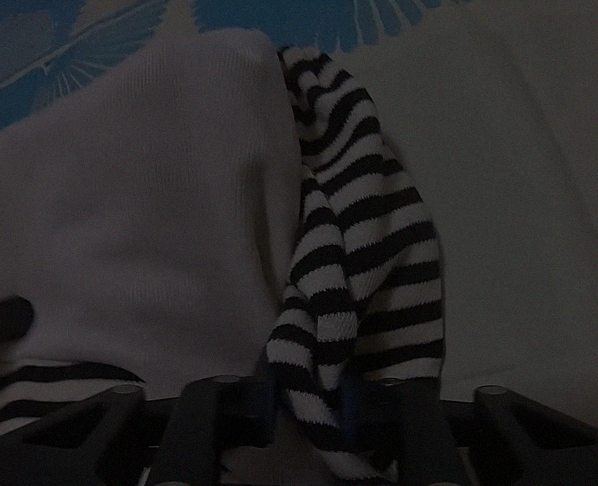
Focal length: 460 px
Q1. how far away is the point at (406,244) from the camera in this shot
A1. 15.8 centimeters

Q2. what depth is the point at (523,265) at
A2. 16.8 centimeters

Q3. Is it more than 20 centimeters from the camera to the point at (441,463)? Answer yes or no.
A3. no

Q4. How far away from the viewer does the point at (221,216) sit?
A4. 14.3 centimeters

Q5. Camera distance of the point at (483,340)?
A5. 15.8 centimeters

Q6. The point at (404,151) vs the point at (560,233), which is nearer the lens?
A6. the point at (560,233)

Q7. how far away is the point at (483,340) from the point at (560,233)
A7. 5.6 centimeters

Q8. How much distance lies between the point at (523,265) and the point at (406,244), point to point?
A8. 5.3 centimeters

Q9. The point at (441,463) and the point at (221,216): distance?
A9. 10.1 centimeters

